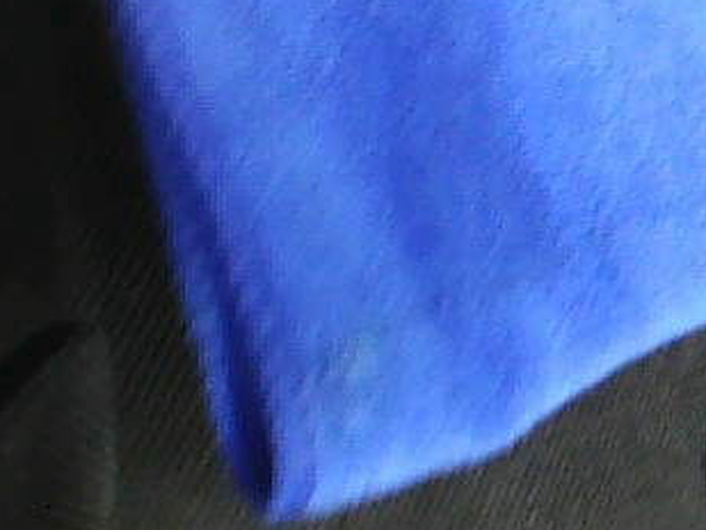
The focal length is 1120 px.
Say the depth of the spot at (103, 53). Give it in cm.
14.0 centimetres.
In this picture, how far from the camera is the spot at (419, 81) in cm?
15.4 centimetres.
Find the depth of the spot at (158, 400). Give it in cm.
15.3 centimetres.
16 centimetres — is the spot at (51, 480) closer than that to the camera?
Yes.
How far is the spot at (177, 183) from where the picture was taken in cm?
14.3 centimetres.
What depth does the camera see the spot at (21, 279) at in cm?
14.2 centimetres.
